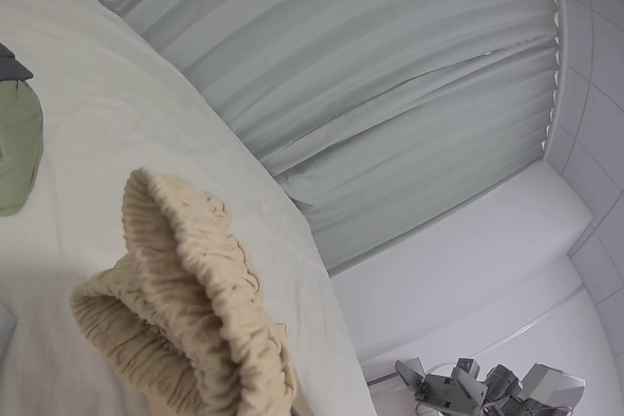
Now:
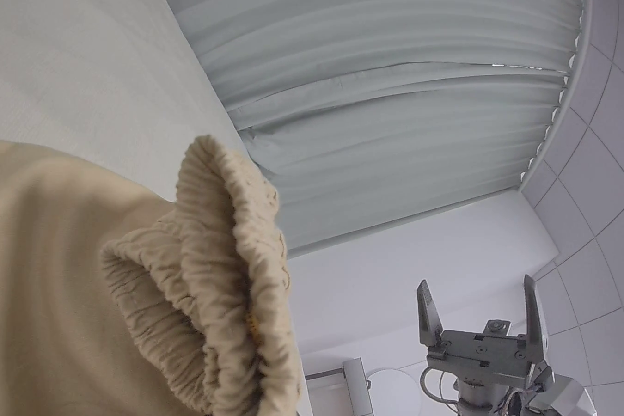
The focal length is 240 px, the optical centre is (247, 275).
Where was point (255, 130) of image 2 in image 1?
[288, 172]
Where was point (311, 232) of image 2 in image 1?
[353, 246]
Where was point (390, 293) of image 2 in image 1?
[436, 290]
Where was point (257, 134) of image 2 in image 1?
[290, 175]
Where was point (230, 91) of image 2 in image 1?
[259, 144]
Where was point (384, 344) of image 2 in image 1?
[439, 340]
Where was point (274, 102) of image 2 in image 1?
[299, 146]
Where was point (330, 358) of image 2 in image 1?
[388, 362]
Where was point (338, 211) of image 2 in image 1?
[374, 223]
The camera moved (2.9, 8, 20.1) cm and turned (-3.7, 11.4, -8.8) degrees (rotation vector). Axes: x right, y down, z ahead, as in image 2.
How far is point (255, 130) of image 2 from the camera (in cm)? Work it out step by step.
Same point in image 1: (288, 172)
Lens distortion: too large to triangulate
Depth by eye ≈ 116.7 cm
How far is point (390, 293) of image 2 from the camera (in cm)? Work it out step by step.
Same point in image 1: (436, 290)
Lens distortion: too large to triangulate
Depth by eye ≈ 184.4 cm
